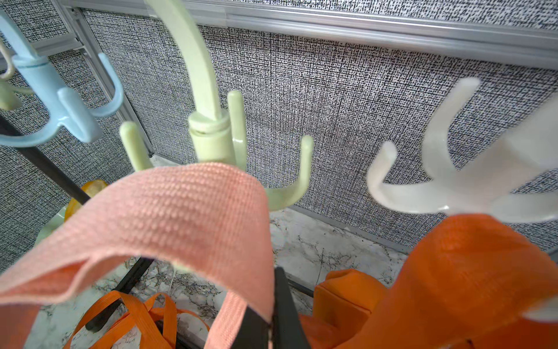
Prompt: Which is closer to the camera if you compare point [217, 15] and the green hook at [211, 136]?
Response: green hook at [211, 136]

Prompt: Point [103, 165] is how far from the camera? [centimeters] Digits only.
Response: 67.5

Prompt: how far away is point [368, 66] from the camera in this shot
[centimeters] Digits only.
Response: 33.2

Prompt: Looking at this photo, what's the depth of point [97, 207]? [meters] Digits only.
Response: 0.064

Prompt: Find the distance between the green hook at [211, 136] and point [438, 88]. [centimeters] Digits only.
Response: 38.8

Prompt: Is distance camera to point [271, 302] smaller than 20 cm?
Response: yes

